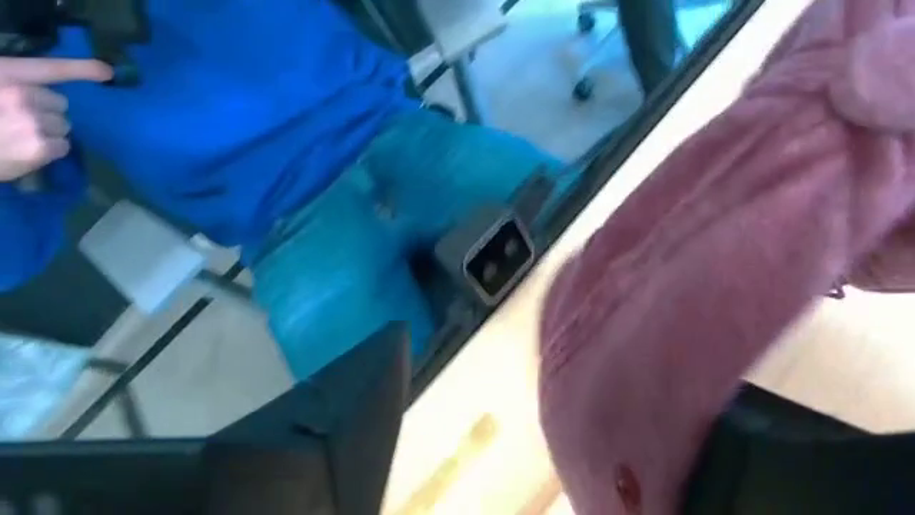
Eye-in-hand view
- the button at pixel (626, 484) side relative to gripper (left/right): Right.
- the button at pixel (626, 484) vertical alignment error from the gripper axis, hand camera: Down: 0.9 centimetres.
